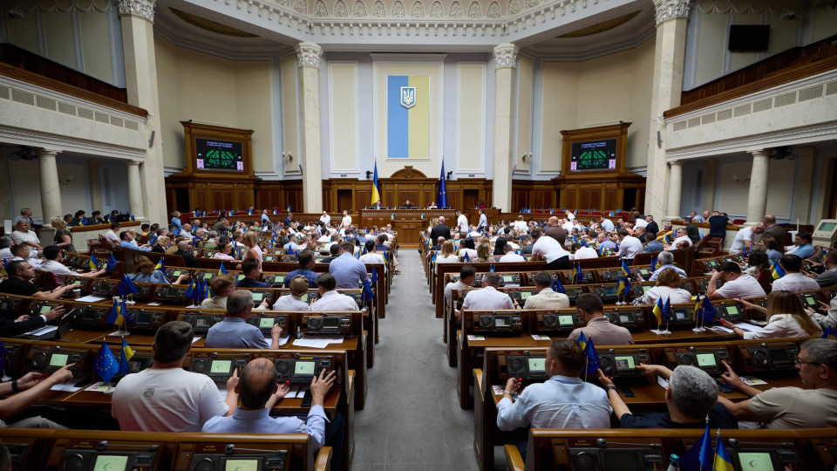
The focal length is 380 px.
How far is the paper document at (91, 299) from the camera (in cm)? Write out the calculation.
Opposite edges: (76, 298), (105, 298)
Real span ≈ 37.0 cm
Span in the image = 105 − 76 = 29 px
Depth = focal length × real span ÷ span in the image = 380 × 37.0 ÷ 29 = 484.8 cm
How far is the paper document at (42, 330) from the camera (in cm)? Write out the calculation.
Opposite edges: (23, 333), (57, 326)
Real span ≈ 34.4 cm
Span in the image = √((57 − 23)² + (333 − 326)²) = 35 px
Depth = focal length × real span ÷ span in the image = 380 × 34.4 ÷ 35 = 373.5 cm
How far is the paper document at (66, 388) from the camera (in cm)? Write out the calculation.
Opposite edges: (52, 386), (81, 388)
Real span ≈ 20.4 cm
Span in the image = √((81 − 52)² + (388 − 386)²) = 29 px
Depth = focal length × real span ÷ span in the image = 380 × 20.4 ÷ 29 = 267.3 cm
